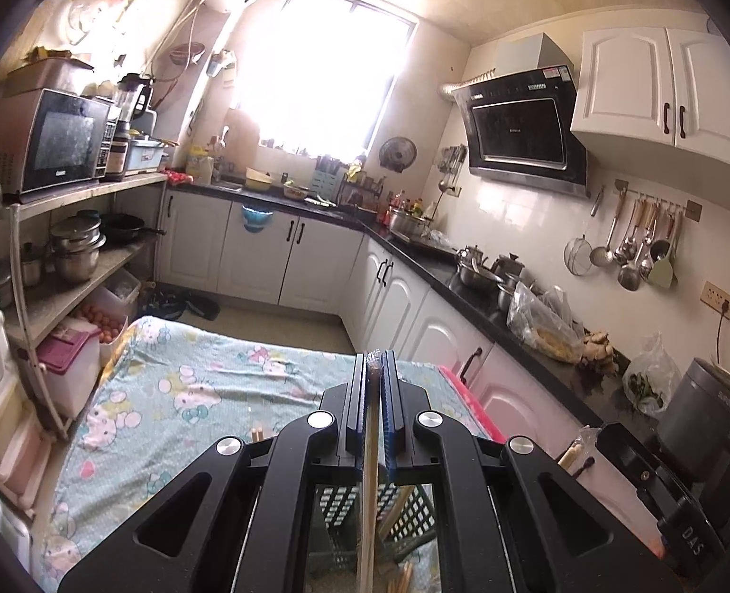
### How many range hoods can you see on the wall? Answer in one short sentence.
I can see one range hood.

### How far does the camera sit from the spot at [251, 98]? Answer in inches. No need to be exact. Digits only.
68

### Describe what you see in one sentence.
My gripper is holding a thin wooden stick above a cloth-covered surface in a kitchen with white cabinets, dark counters, hanging utensils and a bright window.

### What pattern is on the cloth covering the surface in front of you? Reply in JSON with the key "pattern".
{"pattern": "cartoon characters"}

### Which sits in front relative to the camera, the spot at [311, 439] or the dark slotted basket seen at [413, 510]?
spot at [311, 439]

